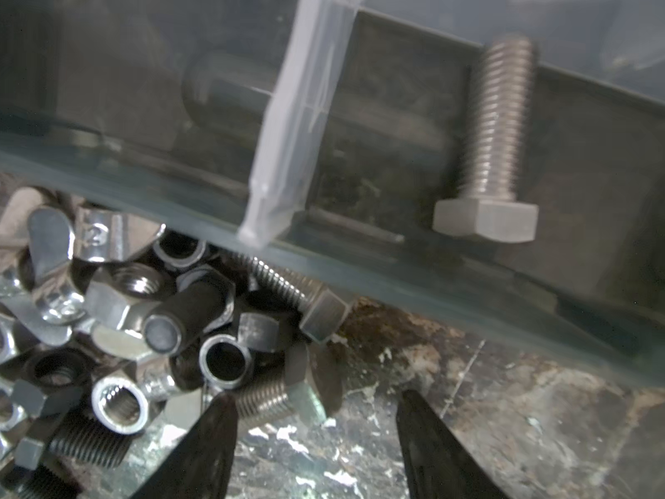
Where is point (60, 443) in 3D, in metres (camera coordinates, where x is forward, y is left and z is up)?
(0.105, 0.107, -0.071)

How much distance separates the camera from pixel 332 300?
8.1 centimetres

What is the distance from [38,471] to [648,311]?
24.9 cm

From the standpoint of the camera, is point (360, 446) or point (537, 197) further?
point (360, 446)

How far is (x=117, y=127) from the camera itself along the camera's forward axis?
96 mm

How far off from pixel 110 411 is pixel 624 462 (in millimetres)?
199

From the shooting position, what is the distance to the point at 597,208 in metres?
0.095

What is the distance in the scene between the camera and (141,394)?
0.102 metres

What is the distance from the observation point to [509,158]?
78 mm

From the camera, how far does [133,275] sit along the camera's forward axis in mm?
97

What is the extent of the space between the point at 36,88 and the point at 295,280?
4.45 inches

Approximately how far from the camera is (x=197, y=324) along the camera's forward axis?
0.081 m

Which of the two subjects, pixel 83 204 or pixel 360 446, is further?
pixel 360 446

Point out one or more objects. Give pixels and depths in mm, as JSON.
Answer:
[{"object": "silver screw", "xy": [274, 399], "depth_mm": 96}]

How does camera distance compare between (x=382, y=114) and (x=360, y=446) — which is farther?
(x=360, y=446)

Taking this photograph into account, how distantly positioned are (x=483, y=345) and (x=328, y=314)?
6.4cm

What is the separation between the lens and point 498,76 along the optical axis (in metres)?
0.077

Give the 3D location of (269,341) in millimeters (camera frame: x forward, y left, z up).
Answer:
(88, 20, -27)
